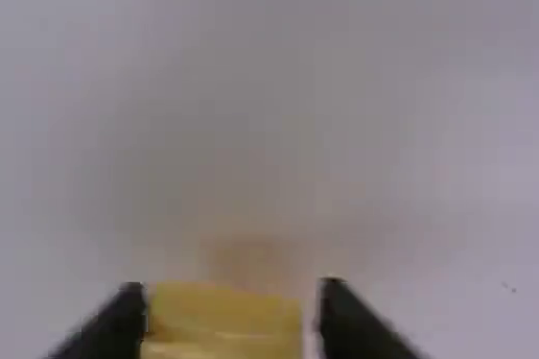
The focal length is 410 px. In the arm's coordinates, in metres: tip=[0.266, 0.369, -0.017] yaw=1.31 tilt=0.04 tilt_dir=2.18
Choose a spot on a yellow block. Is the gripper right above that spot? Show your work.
Yellow block: at (224, 348)
Where the gripper would land: (234, 254)
Gap right in the picture ≈ -0.003 m
Gap up in the picture ≈ -0.009 m
Picture right, in the arm's axes = (cos(yaw), sin(yaw)) = (cos(1.31), sin(1.31)) = (0.258, 0.966)
Picture up, in the arm's axes = (-sin(yaw), cos(yaw)) = (-0.966, 0.258)
Move = gap right × picture right + gap up × picture up = -0.003 × (0.258, 0.966) + (-0.009) × (-0.966, 0.258) = (0.008, -0.005) m
New position = tip + move = (0.266, 0.369) + (0.008, -0.005) = (0.274, 0.364) m
Length of the move = √(0.008² + (-0.005)²) = 0.009 m
Lined up (within 0.02 m)? 0.009 < 0.02, so yes
